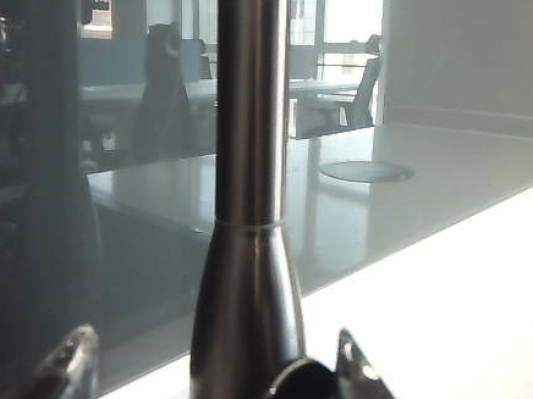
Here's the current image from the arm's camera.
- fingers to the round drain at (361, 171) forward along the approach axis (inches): 10.6
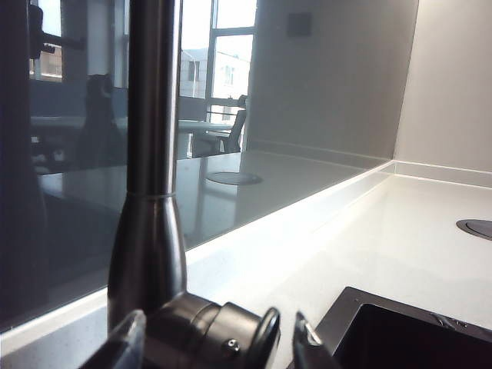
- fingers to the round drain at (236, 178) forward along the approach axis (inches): 11.8
